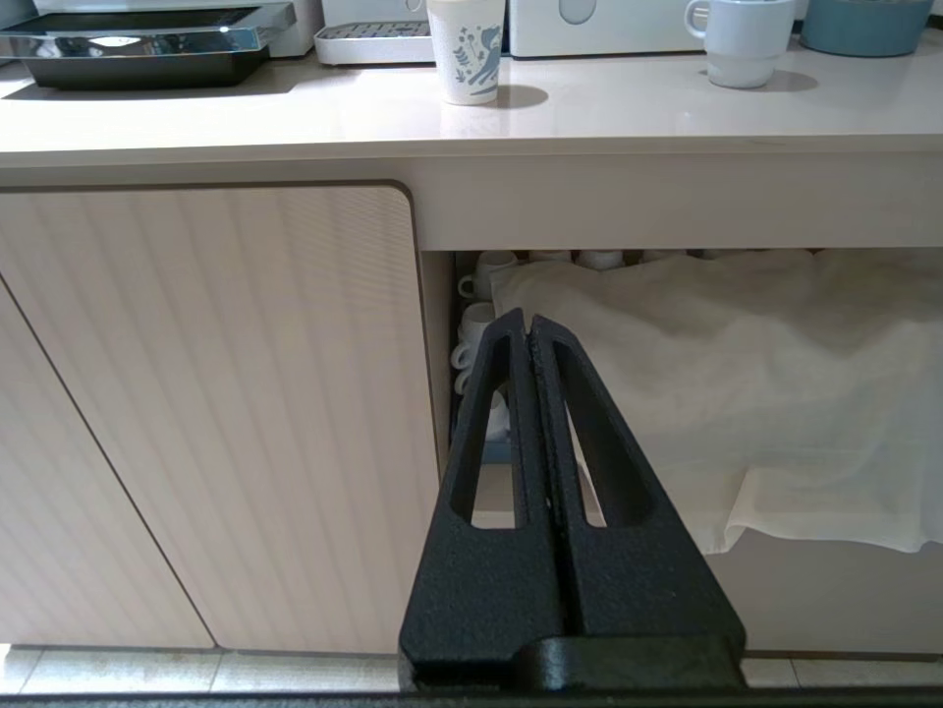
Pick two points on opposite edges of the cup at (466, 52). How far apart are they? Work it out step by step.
Real size ≈ 5.9 cm
Opposite edges: (434, 52), (500, 52)
Size in the image = 500 − 434 = 66 px
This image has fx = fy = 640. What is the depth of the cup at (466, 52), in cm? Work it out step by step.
Distance from the camera = focal length × real size ÷ size in the image = 640 × 5.9 ÷ 66 = 57.2 cm
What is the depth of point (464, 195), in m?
0.560
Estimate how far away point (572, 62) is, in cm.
69.1
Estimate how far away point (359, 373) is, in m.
0.676
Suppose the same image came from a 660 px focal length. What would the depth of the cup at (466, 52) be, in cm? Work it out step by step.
Distance from the camera = focal length × real size ÷ size in the image = 660 × 5.9 ÷ 66 = 59.0 cm
